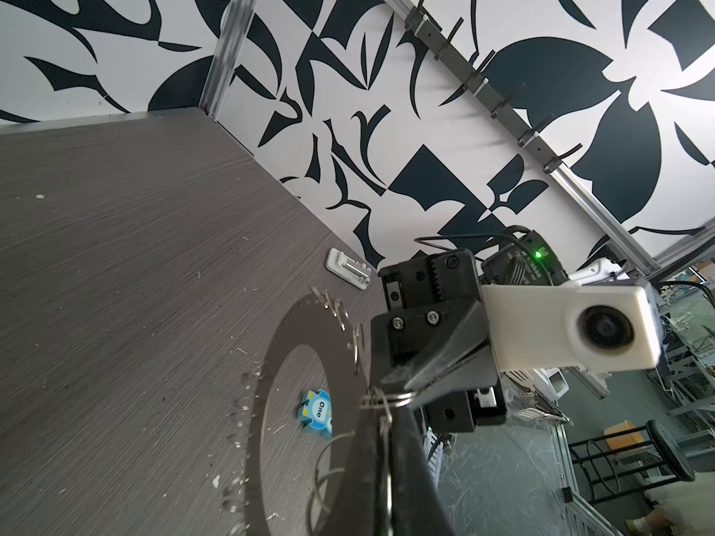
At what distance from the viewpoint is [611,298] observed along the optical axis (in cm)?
12.6

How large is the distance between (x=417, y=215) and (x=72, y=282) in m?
0.625

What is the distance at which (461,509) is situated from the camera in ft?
1.708

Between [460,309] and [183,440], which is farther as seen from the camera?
[183,440]

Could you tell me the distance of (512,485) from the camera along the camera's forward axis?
2.025 ft

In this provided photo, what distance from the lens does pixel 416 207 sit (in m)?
0.735

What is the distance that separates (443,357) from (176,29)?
0.771m

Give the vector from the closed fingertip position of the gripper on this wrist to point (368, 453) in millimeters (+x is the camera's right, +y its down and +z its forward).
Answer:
(-5, -6, -23)

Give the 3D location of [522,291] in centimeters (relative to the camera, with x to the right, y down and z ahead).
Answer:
(9.6, 1.3, 16.5)

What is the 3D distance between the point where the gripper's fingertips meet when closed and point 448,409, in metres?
0.104

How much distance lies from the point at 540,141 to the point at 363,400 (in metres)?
0.642

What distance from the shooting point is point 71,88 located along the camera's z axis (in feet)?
1.739

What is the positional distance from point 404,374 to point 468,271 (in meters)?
0.079

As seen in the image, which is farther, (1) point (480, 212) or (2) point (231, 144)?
(2) point (231, 144)

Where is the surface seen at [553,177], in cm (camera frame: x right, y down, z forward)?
(41.7, -17.9, 59.3)

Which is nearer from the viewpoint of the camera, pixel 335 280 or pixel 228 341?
pixel 228 341

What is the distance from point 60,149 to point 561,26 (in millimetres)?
847

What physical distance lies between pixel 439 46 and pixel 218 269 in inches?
21.90

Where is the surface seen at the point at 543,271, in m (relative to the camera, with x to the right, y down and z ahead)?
(0.145, 0.002, 0.221)

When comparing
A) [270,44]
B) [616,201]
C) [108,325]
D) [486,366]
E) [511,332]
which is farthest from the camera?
[270,44]

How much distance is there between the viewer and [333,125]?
71.7 centimetres

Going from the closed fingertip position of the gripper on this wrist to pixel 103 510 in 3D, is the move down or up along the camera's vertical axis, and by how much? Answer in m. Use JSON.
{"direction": "down", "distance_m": 0.167}

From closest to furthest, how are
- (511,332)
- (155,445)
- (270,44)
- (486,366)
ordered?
(486,366)
(511,332)
(155,445)
(270,44)

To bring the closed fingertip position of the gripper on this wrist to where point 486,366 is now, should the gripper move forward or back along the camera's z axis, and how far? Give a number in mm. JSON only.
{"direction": "forward", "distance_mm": 54}

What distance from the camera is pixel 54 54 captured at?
48.0 centimetres

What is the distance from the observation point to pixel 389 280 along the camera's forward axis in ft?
0.656

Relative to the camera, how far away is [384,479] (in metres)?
0.066
